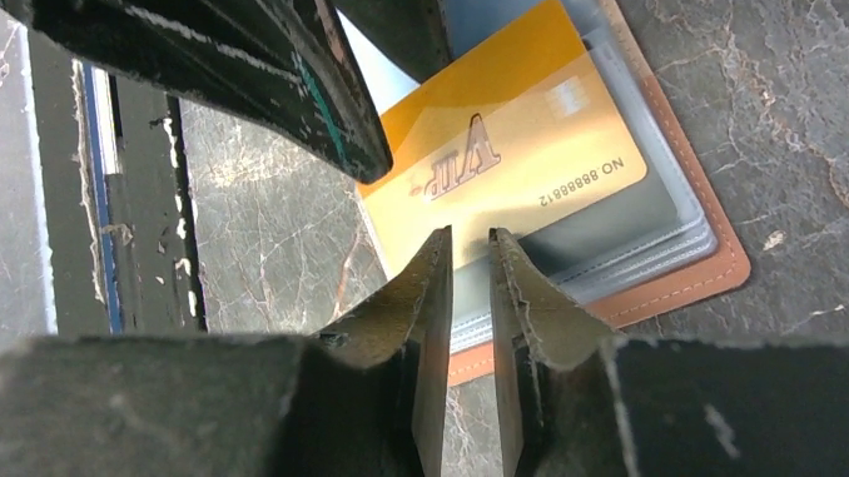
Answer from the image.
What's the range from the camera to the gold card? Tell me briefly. 151 mm from the camera.
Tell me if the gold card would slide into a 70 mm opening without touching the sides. yes
